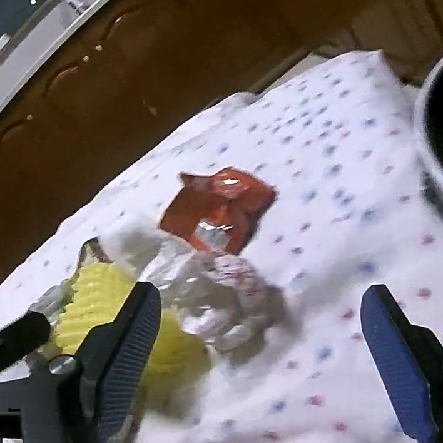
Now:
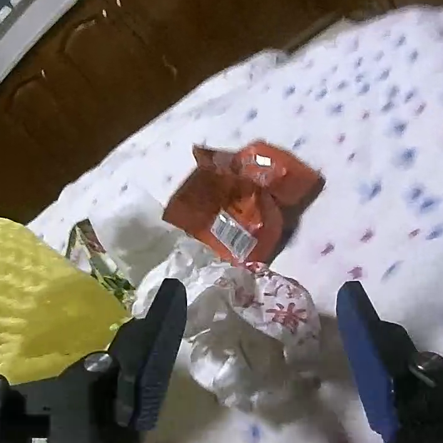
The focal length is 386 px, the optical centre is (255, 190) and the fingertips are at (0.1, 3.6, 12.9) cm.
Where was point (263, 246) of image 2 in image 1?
[233, 242]
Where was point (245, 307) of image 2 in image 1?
[209, 271]
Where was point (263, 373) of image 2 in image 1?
[229, 319]
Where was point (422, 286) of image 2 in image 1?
[337, 252]
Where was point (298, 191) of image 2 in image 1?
[257, 201]
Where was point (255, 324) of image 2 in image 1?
[216, 280]
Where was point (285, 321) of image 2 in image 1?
[236, 277]
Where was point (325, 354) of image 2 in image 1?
[270, 304]
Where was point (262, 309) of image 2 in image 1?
[221, 272]
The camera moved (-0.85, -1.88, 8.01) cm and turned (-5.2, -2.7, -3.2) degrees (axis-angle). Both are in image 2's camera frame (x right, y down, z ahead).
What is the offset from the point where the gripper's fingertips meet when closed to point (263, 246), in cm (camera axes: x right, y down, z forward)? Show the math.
Match in image 1: (233, 242)
Lens distortion: small
Without the rotation = (233, 242) rotated by (5.2, 2.7, 3.2) degrees = (249, 206)
Parallax in y = 206 − 246 = -40 px
Pixels from centre = 206 − 190 = 16 px
Depth = (focal length × move down − pixels from centre × move ahead) / parallax = (386 × (-1.88) − 16 × 8.01) / (-40) = (-725.68 − 128.16) / (-40) = -853.84 / (-40) = 21.3 cm
Right of the camera = (x − centre x) × depth / focal length = (263 − 255) × 21.3 / 386 = 0.4 cm
Down from the camera = (y − centre y) × depth / focal length = (246 − 190) × 21.3 / 386 = 3.1 cm
Offset = (right, down, depth) − fingertips = (0.4, 3.1, 21.3) − (0.1, 3.6, 12.9) = (0.3, -0.5, 8.4) cm
Would the fingertips close on that exact spot? no
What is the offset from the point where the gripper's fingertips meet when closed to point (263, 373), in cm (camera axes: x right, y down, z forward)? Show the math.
Match in image 1: (229, 319)
Lens distortion: too large to triangulate
Depth ≈ 13.0 cm
Right of the camera ≈ 0.3 cm
Down from the camera ≈ 6.7 cm
Offset = (right, down, depth) − fingertips = (0.3, 6.7, 13.0) − (0.1, 3.6, 12.9) = (0.2, 3.1, 0.1) cm
Would the fingertips close on that exact spot? no
